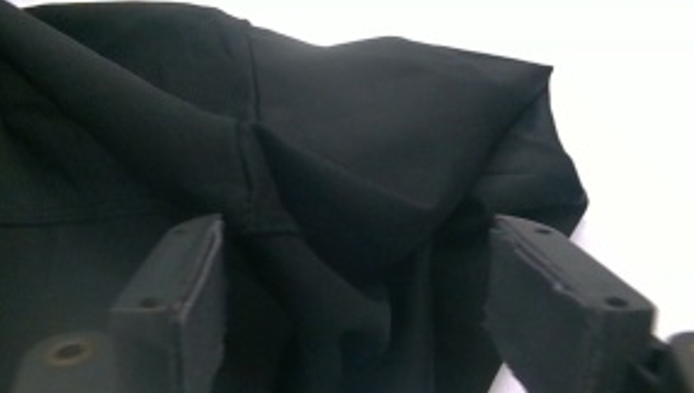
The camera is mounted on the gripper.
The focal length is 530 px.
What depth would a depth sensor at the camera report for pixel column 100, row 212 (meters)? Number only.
0.174

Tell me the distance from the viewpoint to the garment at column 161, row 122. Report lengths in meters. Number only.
0.168

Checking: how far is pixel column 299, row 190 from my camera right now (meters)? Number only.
0.161

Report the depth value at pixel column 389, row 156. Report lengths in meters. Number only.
0.193

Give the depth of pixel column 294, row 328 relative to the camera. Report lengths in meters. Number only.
0.139

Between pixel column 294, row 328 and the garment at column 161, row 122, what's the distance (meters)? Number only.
0.081

